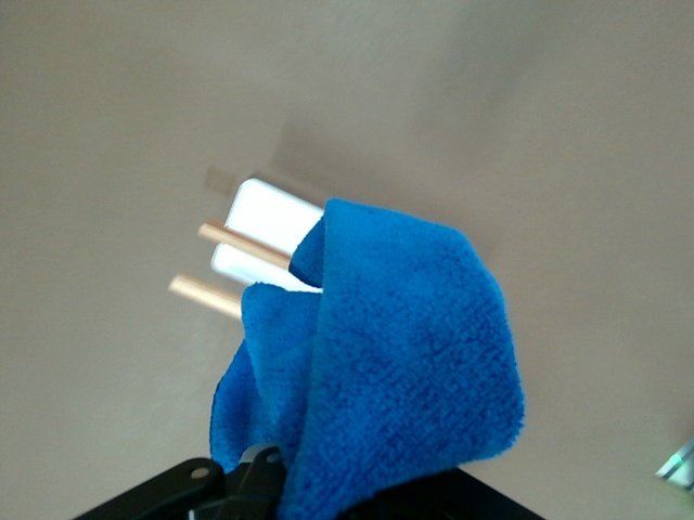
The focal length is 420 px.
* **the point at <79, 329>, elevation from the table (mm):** 0
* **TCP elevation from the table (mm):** 296
